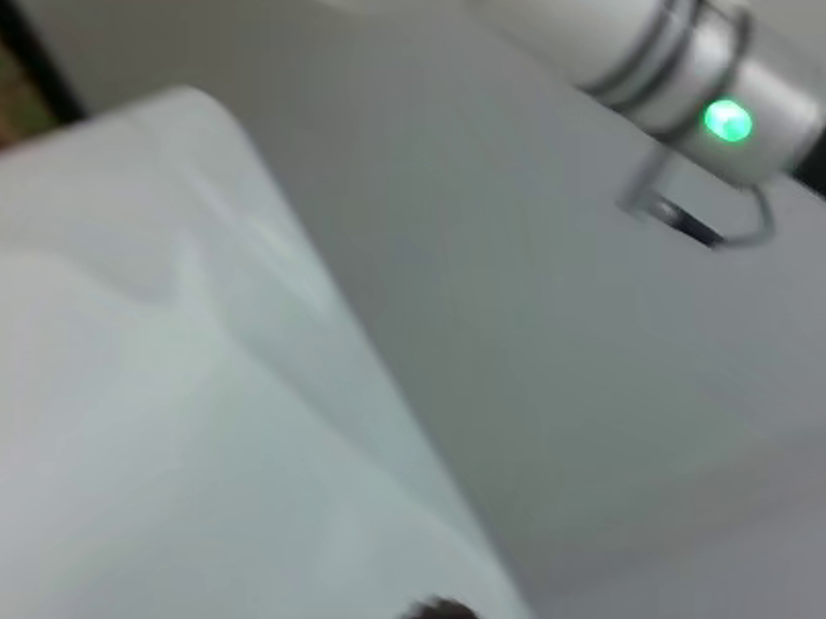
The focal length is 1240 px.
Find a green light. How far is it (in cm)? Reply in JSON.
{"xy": [726, 115], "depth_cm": 46.7}
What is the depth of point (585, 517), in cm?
153.0
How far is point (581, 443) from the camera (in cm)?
149.6
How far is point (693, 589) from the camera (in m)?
1.238
